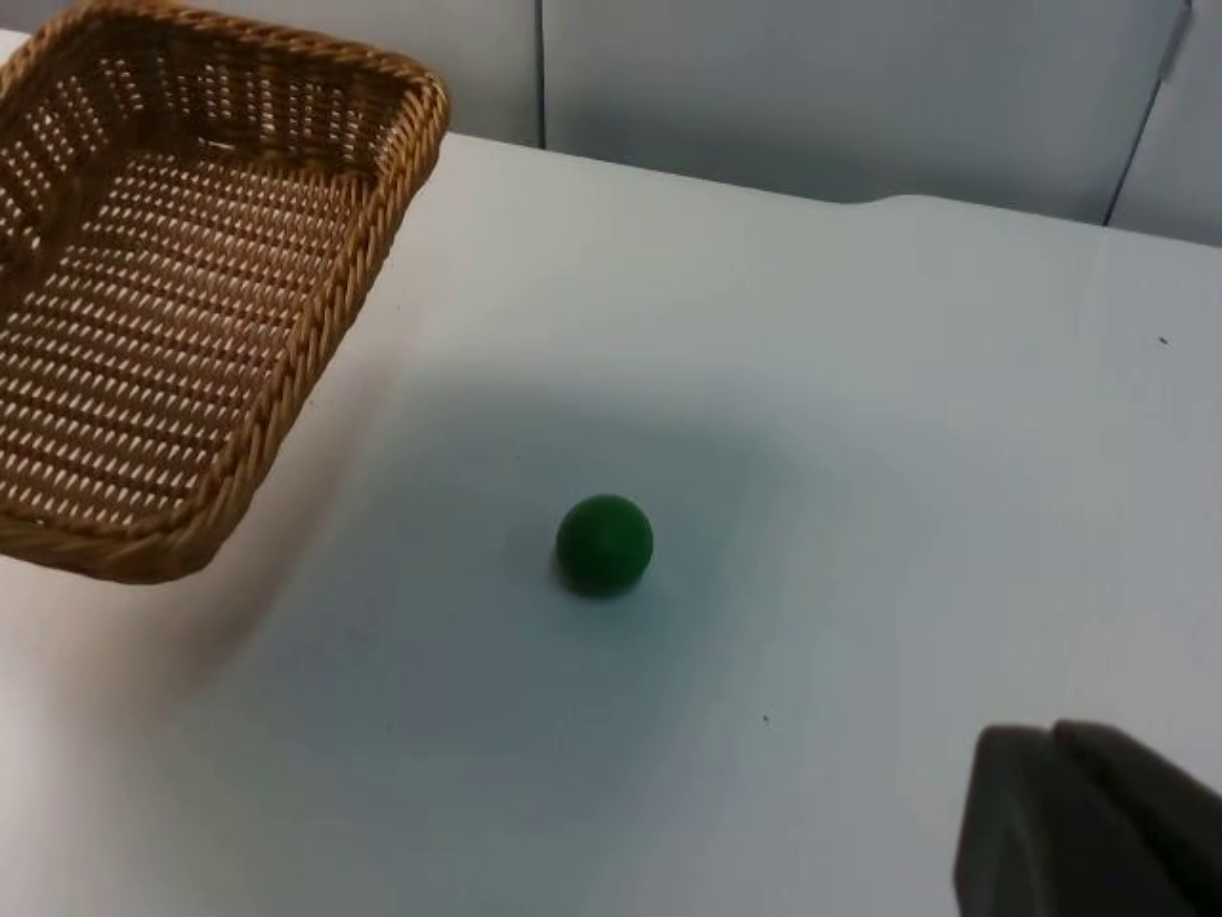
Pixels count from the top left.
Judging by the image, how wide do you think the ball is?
45 mm.
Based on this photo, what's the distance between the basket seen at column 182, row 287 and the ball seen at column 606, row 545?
239 mm.
